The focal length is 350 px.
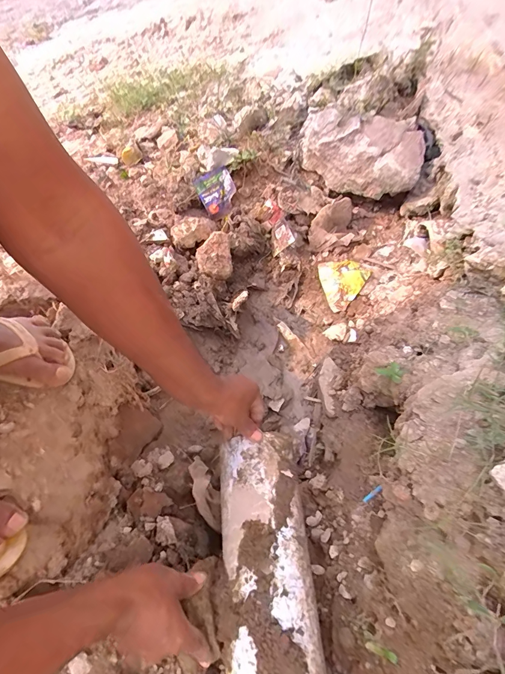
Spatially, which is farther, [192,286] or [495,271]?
[192,286]

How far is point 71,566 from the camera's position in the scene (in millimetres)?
463

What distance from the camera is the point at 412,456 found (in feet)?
1.331

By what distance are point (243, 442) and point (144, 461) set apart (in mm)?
205

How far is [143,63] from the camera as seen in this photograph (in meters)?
1.214

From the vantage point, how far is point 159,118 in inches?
35.53

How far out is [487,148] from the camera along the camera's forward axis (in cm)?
63.8

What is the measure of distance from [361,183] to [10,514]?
0.794 metres

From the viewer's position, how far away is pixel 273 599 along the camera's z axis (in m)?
0.401

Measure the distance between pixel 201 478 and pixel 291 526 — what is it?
14.0cm

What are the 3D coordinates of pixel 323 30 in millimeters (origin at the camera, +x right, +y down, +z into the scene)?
(167, -721, 828)

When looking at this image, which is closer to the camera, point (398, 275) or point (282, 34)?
point (398, 275)

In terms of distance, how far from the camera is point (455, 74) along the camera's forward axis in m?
0.587

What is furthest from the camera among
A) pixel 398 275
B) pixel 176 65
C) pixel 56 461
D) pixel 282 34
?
pixel 176 65

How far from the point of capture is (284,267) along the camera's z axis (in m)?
0.785

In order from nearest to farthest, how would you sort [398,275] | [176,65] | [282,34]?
[398,275] → [282,34] → [176,65]

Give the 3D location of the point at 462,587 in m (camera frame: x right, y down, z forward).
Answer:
(0.230, 0.274, 0.384)

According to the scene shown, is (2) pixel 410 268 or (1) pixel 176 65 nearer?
(2) pixel 410 268

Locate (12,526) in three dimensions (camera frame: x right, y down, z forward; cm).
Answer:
(-27.3, 21.6, 40.1)

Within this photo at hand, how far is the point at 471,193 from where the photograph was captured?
615mm

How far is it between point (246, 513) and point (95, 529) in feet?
0.748

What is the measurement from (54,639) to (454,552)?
40.9 centimetres

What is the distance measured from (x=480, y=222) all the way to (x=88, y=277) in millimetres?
621
